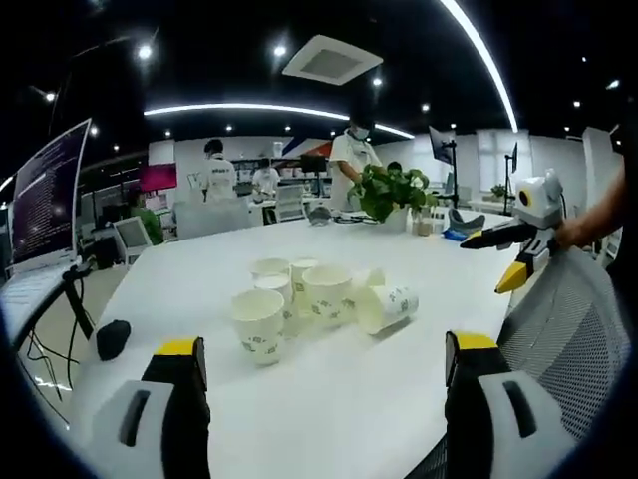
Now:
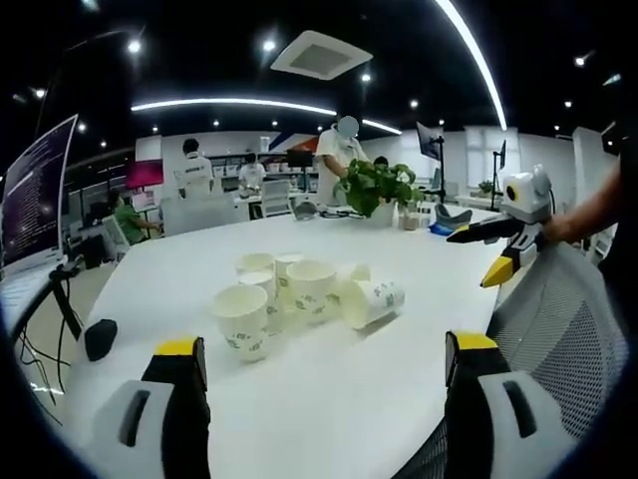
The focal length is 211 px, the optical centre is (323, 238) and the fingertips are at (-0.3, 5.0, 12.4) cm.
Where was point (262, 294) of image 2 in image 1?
[279, 299]
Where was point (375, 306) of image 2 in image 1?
[390, 312]
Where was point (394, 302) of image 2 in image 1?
[408, 308]
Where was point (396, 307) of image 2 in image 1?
[410, 313]
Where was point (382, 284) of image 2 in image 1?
[396, 290]
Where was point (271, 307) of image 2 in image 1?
[287, 312]
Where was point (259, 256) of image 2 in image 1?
[274, 261]
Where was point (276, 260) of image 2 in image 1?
[292, 266]
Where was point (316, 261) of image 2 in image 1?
[331, 267]
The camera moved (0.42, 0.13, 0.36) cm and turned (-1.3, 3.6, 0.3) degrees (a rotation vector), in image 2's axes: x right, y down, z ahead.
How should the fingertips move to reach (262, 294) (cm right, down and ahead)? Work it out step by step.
In image 1: (279, 299)
Lens distortion: small
Without the rotation = (279, 299) rotated by (1.3, -3.6, -0.3) degrees = (266, 295)
Disparity in x = 266 - 262 = 4 px, too small to triangulate
Estimated depth ~ 24.7 cm
Right of the camera ~ -7.6 cm
Down from the camera ~ 6.9 cm
From the fingertips = (right, down, depth) - fingertips = (-7.6, 6.9, 24.7) - (-0.3, 5.0, 12.4) = (-7.3, 1.9, 12.3) cm
If I closed now, would that point be between the fingertips? no
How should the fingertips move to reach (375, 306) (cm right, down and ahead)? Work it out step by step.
In image 1: (390, 312)
Lens distortion: small
Without the rotation = (390, 312) rotated by (1.3, -3.6, -0.3) degrees = (376, 305)
Disparity in x = 376 - 375 = 1 px, too small to triangulate
Estimated depth ~ 27.2 cm
Right of the camera ~ 7.1 cm
Down from the camera ~ 9.4 cm
From the fingertips = (right, down, depth) - fingertips = (7.1, 9.4, 27.2) - (-0.3, 5.0, 12.4) = (7.4, 4.4, 14.8) cm
If I closed now, would that point be between the fingertips? no
